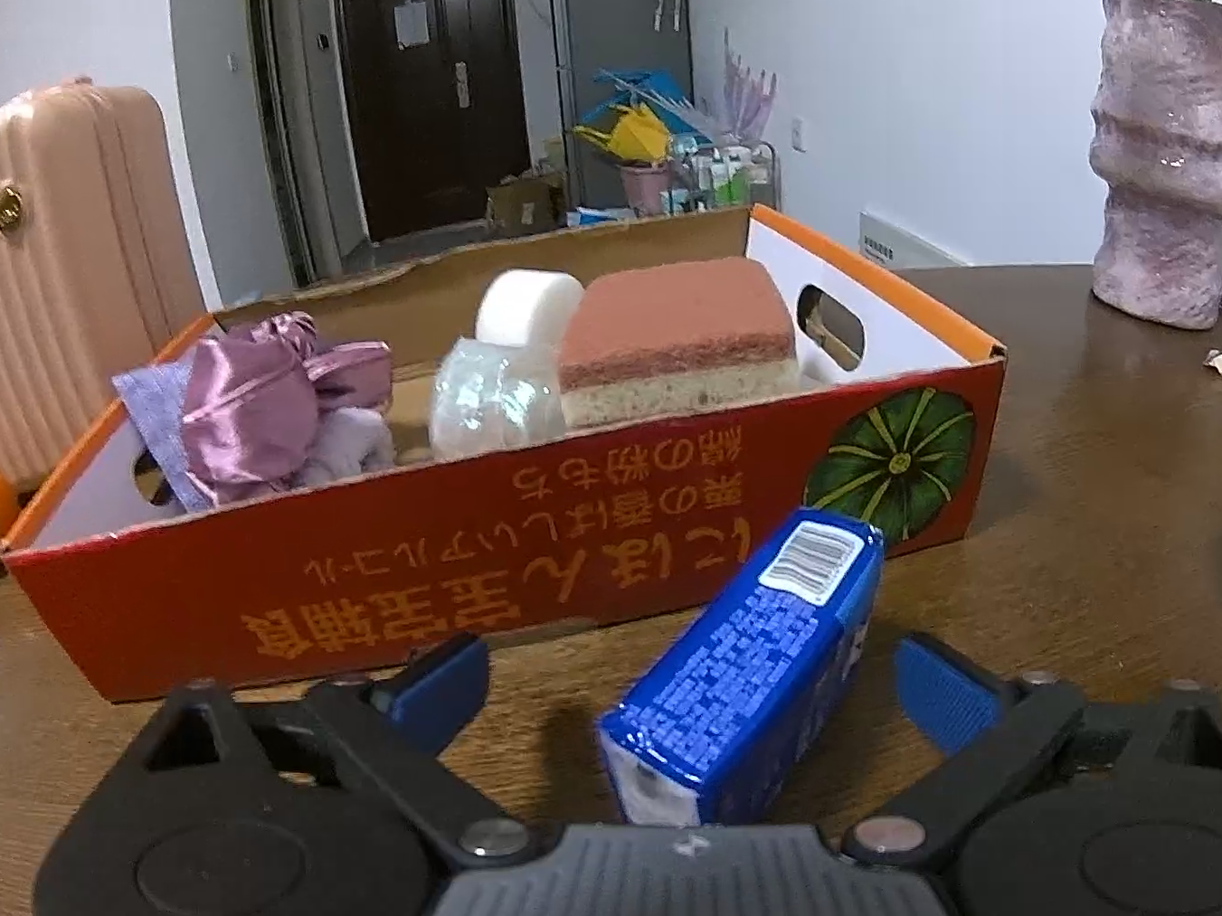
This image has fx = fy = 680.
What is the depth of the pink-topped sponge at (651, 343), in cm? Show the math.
Physical size ≈ 6.9 cm
Opposite edges: (558, 358), (791, 321)
Size in pixels = √((791 - 558)² + (358 - 321)²) = 236 px
Distance from the camera = focal length × physical size / size in pixels = 680 × 6.9 / 236 = 19.9 cm
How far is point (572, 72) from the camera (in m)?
2.360
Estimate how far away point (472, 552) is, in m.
0.169
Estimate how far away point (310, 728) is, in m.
0.080
